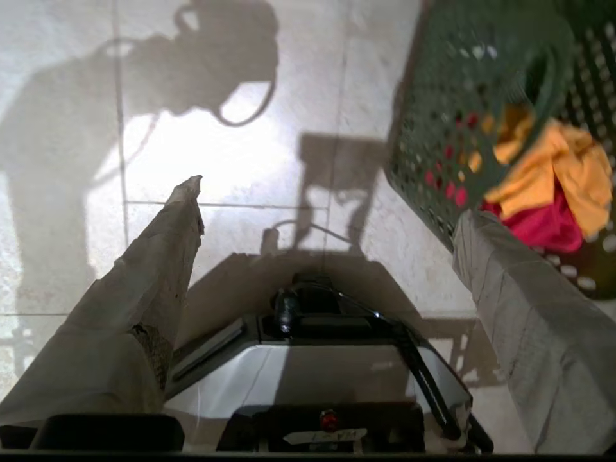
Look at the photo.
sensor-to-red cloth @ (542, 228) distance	58.1 centimetres.
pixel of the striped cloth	Not in frame.
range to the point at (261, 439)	56.3 centimetres.
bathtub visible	No.
